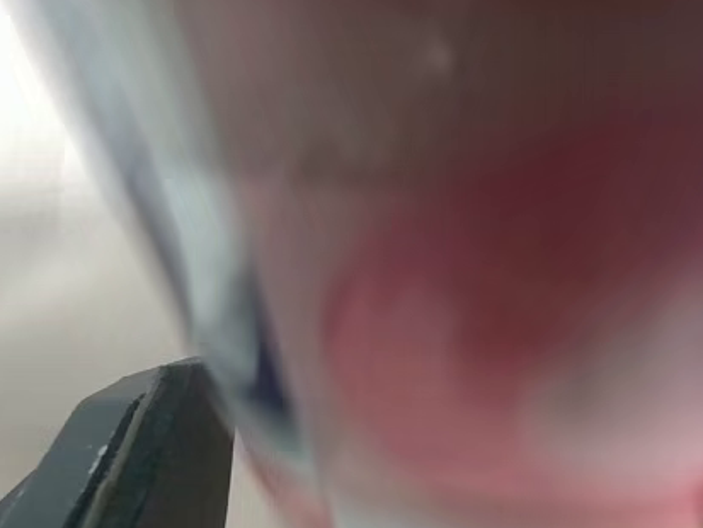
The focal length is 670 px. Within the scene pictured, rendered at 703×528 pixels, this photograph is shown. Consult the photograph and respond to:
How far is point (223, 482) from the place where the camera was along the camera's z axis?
0.275 ft

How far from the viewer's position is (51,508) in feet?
0.196

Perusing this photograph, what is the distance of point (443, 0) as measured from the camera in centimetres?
10.8

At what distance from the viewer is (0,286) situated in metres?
0.195

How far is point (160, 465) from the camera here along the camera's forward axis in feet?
0.232

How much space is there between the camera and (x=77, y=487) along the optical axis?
0.062 meters

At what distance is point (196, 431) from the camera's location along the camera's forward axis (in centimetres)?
7.8
